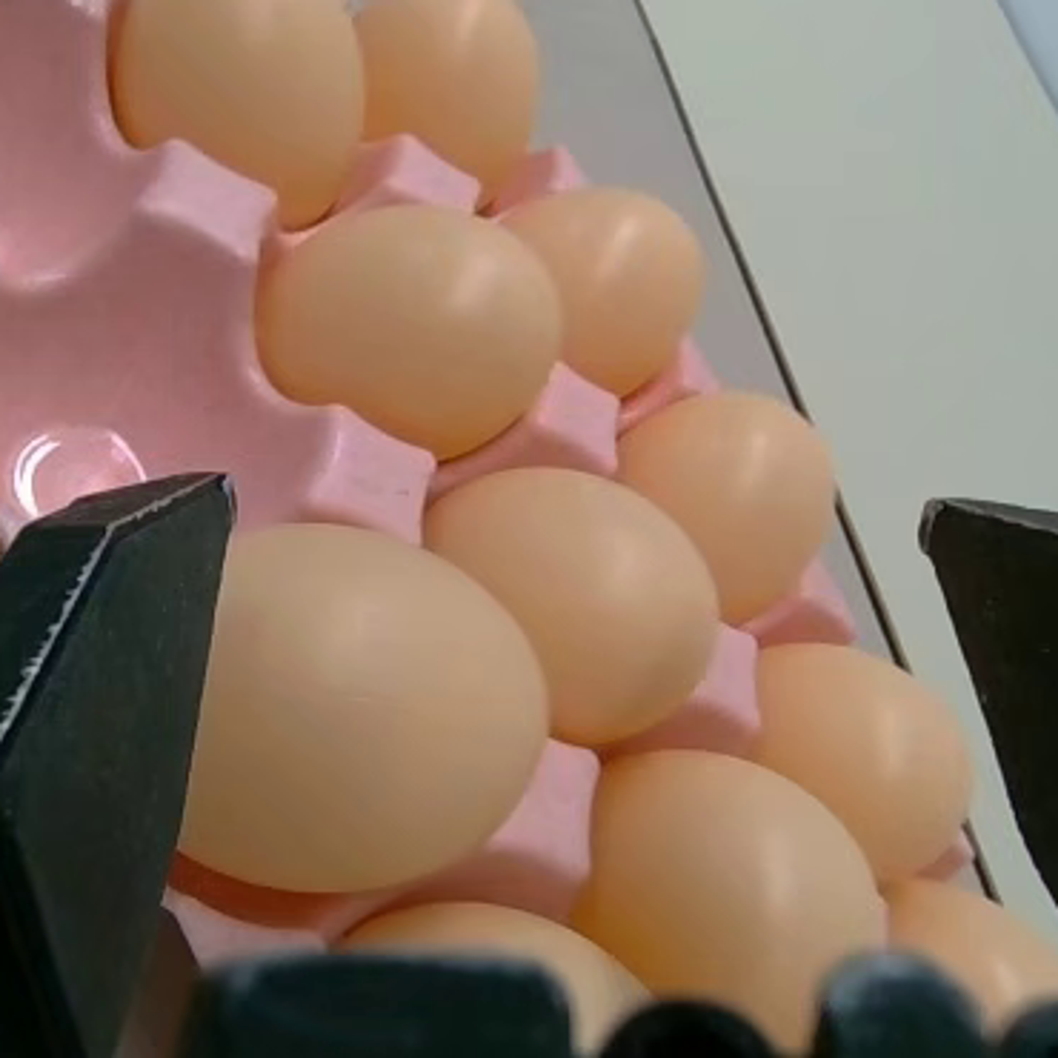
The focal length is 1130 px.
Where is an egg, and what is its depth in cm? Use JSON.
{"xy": [358, 704], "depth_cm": 11.0}
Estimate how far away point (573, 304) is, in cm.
19.0
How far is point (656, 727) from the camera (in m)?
0.158
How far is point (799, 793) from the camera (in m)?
0.155
